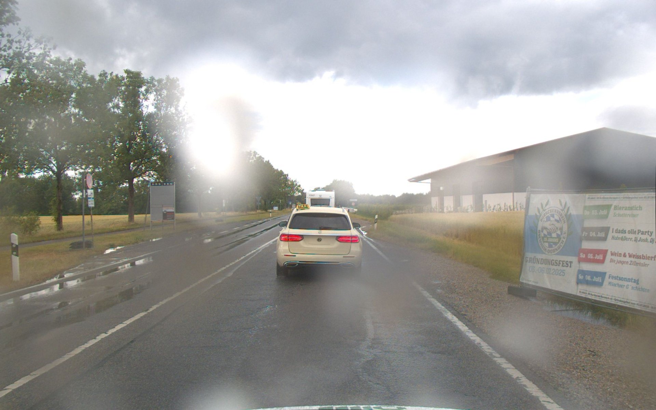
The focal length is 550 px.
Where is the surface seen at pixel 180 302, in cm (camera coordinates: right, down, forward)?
(-240, 151, 866)

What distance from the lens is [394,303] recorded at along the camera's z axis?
873 centimetres

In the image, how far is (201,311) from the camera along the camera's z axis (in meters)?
7.92

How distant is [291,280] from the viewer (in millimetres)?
10826

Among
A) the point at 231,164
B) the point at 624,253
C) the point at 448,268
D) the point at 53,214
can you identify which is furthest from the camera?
the point at 231,164

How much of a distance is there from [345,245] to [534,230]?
3630 mm

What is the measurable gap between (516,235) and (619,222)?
460 inches

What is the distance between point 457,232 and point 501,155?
48614 mm

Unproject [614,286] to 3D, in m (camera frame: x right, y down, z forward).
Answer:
(4.39, 1.27, 8.62)

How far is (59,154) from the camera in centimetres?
3352

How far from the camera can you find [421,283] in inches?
433

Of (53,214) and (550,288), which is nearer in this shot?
(550,288)

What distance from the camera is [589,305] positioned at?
31.7 ft

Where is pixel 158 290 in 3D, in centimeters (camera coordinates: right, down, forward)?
(-319, 153, 1003)

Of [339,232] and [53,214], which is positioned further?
[53,214]

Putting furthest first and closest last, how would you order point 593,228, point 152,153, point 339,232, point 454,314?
point 152,153
point 339,232
point 593,228
point 454,314

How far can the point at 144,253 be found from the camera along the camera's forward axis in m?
19.7

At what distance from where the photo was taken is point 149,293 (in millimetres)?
9716

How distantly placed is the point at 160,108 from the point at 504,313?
44677mm

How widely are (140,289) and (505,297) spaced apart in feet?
22.4

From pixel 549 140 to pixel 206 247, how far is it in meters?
58.5

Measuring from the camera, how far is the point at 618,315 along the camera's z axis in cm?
863

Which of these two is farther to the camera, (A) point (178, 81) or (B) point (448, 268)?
(A) point (178, 81)
